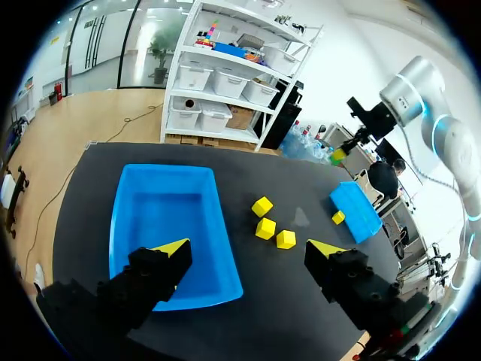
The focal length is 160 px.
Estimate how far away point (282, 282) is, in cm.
26.4
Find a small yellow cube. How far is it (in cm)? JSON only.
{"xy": [338, 217], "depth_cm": 43.9}
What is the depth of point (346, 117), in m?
2.344
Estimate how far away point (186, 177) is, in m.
0.280
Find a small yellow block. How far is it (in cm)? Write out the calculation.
Location: (263, 206)
Endpoints: (255, 213), (268, 200)
Span in the image = √((268 − 255)² + (213 − 200)²) = 18 px
Physical span ≈ 4.2 cm
Depth = focal length × physical span ÷ span in the image = 160 × 4.2 ÷ 18 = 37.3 cm
